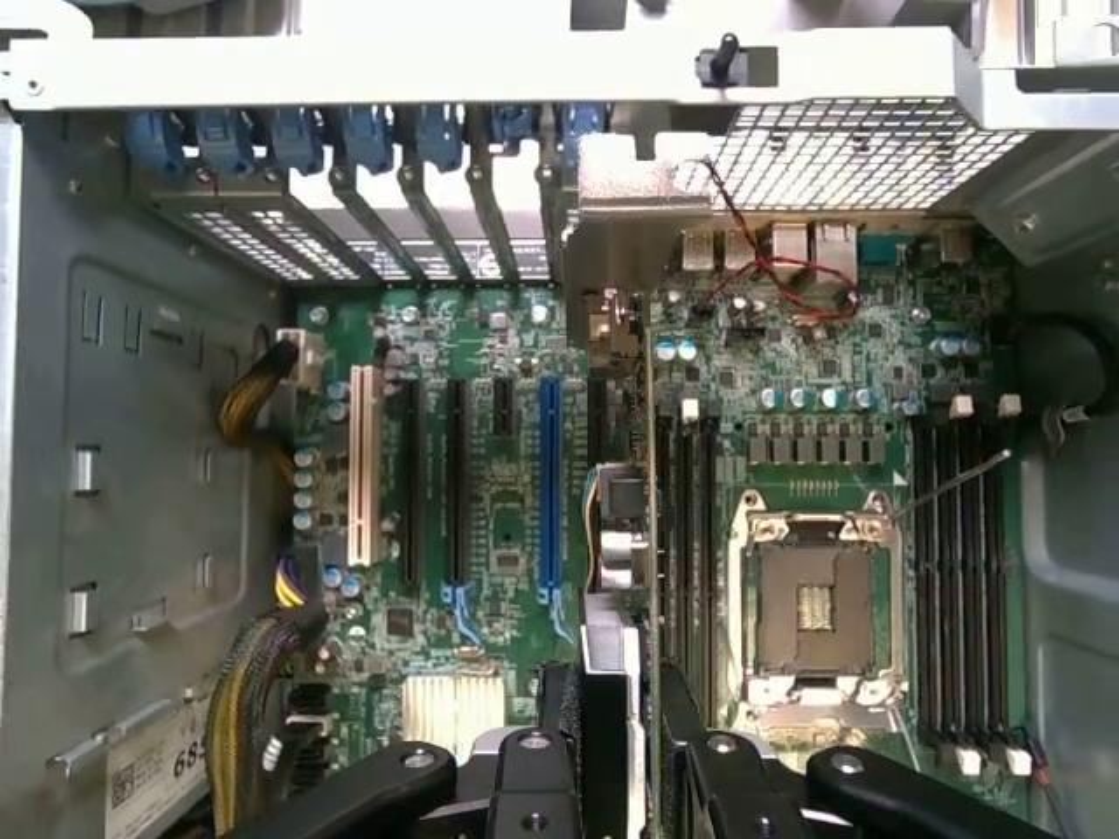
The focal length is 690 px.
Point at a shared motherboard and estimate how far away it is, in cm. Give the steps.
Position in the image: (833, 612)
Edge pixels: (294, 528), (1016, 518)
Size in the image = sqrt((1016 - 294)^2 + (528 - 518)^2) = 722 px
Real size ≈ 31.7 cm
Distance from the camera = focal length * real size / size in the image = 690 * 31.7 / 722 = 30.3 cm
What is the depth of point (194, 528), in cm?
24.5
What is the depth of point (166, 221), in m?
0.225
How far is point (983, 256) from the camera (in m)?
0.302
